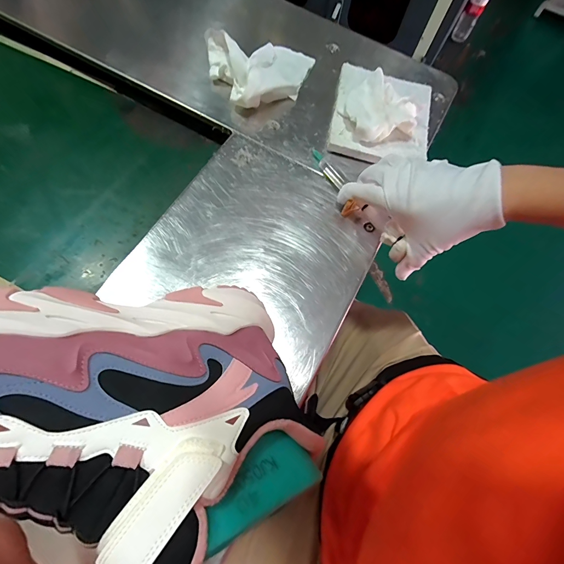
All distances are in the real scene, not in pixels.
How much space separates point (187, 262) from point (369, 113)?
0.954ft

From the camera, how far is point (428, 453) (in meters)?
0.247

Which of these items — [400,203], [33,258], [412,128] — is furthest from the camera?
[412,128]

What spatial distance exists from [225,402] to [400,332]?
0.405 m

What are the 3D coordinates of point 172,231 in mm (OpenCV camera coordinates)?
(-123, -57, 354)

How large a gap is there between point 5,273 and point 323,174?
0.388 m

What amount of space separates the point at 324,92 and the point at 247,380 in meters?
0.423

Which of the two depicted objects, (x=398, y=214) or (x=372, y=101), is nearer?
(x=398, y=214)

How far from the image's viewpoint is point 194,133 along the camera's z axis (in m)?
0.455

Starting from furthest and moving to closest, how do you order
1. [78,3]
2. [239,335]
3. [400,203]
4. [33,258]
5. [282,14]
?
[78,3] > [282,14] > [33,258] > [400,203] > [239,335]

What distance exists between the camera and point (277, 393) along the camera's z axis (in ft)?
0.735

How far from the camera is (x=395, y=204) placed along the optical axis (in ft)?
1.058

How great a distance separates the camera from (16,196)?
1.281 ft

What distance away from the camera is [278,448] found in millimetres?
203

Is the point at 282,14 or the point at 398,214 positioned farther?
the point at 282,14

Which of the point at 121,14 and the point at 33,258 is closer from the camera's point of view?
the point at 33,258

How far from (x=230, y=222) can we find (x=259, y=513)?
0.280 metres

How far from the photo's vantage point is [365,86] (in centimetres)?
41.6

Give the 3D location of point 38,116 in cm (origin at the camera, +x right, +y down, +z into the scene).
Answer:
(-33.3, -22.7, 43.0)

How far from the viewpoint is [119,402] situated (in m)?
0.170

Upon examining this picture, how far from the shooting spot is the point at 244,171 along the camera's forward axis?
1.292ft

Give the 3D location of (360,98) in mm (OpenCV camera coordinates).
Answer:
(101, -236, 405)

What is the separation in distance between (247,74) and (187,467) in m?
0.434
